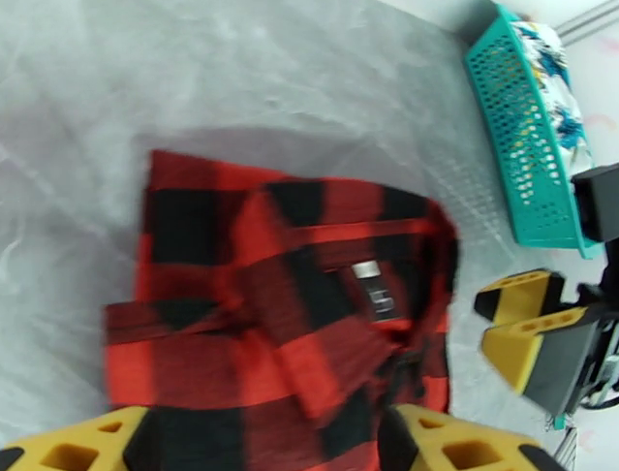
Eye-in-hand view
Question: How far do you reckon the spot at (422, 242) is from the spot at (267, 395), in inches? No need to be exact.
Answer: 6 inches

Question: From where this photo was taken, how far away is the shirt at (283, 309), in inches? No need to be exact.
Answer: 7 inches

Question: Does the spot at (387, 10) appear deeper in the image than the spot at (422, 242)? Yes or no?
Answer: yes

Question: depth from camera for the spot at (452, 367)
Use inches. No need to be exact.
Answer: 14 inches

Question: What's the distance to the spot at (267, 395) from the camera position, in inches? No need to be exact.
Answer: 6 inches

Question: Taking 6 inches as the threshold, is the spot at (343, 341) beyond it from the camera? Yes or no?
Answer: yes

